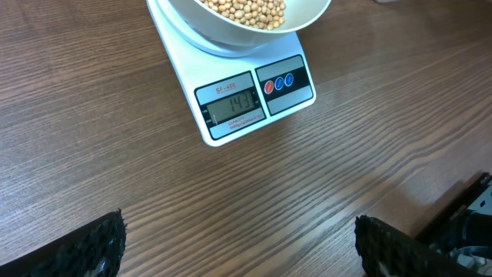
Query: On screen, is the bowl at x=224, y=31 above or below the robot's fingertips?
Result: above
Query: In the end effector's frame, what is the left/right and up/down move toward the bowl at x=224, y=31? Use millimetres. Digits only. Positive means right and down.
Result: (-16, -62)
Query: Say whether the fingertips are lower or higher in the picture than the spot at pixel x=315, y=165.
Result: lower
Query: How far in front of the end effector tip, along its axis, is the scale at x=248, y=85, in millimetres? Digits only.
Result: 195
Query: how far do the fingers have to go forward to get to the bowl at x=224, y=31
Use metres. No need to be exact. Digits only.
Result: 0.14
